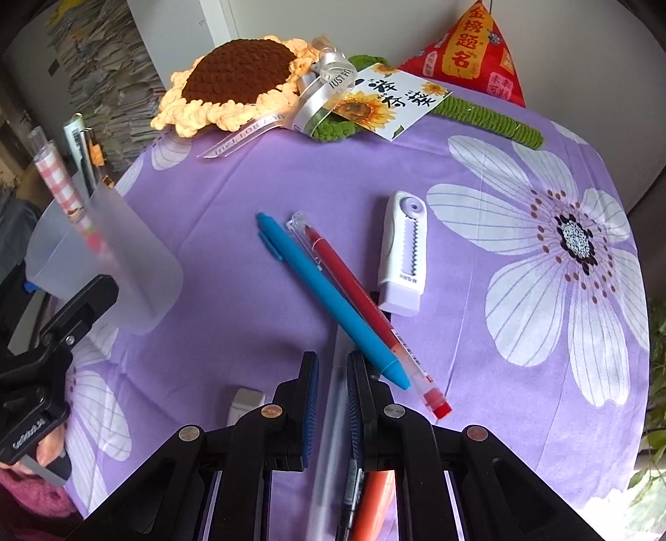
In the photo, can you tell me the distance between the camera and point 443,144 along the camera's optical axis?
0.21 metres

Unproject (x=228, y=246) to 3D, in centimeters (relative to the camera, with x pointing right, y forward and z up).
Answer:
(-7.2, 17.8, 1.7)

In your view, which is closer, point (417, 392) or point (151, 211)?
point (417, 392)

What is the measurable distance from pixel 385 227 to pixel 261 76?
0.658 feet

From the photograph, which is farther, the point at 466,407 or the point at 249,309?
the point at 249,309

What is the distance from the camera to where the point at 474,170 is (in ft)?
0.63

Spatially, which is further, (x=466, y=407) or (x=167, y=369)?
(x=167, y=369)

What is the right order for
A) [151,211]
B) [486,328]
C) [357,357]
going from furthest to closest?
[151,211] → [486,328] → [357,357]

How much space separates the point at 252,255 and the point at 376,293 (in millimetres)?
83

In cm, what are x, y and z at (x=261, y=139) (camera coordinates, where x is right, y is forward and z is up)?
(-6.8, 23.0, 12.5)

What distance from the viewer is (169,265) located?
15.7 centimetres

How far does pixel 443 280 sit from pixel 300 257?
84mm

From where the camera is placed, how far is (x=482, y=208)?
17.4cm

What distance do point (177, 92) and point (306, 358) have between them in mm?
323

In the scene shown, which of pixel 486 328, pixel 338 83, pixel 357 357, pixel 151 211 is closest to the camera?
pixel 357 357

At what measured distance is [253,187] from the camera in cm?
20.1

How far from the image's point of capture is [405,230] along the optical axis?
15.0cm

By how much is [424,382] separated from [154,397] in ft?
0.53

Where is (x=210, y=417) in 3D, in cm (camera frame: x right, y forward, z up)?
(-7.0, 12.5, -8.2)

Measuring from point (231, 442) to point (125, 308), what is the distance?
5.02 inches

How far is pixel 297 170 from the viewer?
0.20 metres

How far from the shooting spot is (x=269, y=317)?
0.15m

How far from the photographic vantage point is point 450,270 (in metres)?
0.15
